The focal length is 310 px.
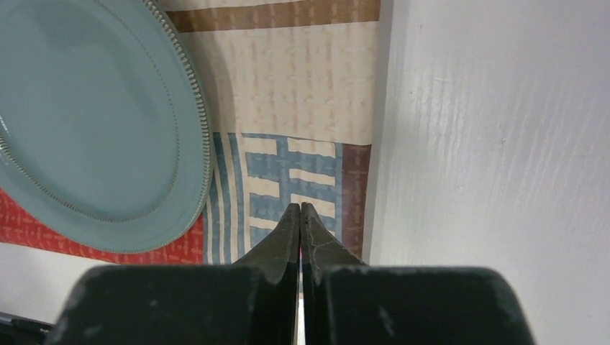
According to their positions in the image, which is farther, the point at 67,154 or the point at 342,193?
the point at 67,154

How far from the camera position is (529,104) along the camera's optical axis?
6.08 inches

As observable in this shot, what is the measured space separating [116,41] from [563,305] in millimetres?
319

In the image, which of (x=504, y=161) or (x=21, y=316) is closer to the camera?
(x=504, y=161)

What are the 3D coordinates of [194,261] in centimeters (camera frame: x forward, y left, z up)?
(24.5, 8.6, -6.9)

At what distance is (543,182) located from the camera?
6.57 inches

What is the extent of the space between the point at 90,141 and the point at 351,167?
0.19 meters

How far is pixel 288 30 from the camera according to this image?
0.549 feet

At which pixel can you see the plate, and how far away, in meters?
[86,122], 0.219 meters

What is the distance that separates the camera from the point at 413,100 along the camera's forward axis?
16.8 centimetres

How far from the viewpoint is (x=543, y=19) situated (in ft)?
0.46

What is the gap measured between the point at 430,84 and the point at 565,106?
2.52 inches

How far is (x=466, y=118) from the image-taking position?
0.540ft

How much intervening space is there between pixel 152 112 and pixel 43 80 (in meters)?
0.09

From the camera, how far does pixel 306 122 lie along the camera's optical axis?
182 mm

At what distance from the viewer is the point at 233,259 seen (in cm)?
23.0

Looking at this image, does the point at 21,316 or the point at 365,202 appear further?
the point at 21,316

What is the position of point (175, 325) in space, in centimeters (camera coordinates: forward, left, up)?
(3.1, 1.3, -1.5)
